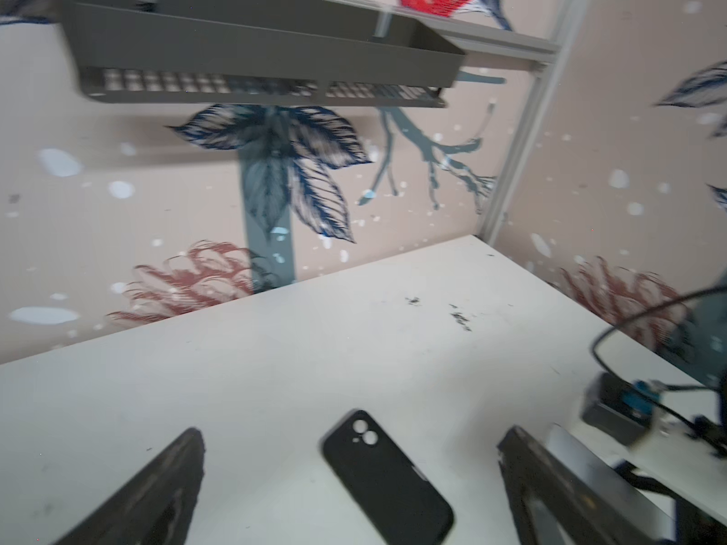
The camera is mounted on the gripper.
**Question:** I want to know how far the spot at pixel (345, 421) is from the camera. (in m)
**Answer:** 0.397 metres

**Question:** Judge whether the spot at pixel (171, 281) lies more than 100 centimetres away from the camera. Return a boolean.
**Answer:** False

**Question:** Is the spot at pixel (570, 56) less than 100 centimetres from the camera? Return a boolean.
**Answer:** True

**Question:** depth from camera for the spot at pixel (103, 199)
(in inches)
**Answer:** 14.9 inches

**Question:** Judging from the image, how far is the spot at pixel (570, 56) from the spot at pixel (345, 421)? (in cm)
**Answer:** 77.2 centimetres

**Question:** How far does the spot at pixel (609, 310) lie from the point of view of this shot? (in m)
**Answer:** 0.685 metres

